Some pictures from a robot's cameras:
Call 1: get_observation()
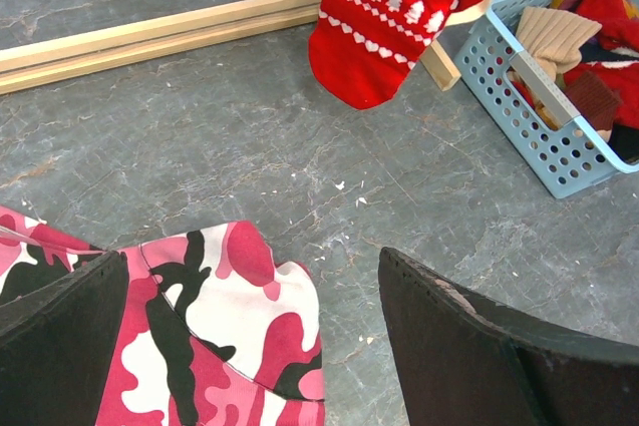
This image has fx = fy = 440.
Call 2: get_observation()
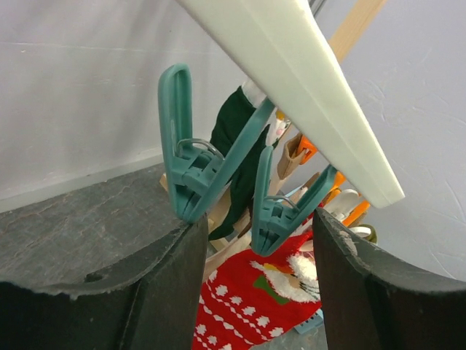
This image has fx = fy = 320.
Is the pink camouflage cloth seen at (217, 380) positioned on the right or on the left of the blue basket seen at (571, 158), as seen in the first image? Left
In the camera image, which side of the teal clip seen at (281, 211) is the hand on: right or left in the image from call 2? Left
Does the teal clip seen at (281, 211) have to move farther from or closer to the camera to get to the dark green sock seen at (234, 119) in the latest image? Farther
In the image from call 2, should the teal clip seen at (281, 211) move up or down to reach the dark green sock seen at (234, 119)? Up
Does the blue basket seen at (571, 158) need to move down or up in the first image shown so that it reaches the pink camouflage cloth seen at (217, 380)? Down
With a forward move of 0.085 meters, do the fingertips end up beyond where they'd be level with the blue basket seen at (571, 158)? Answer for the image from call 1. No
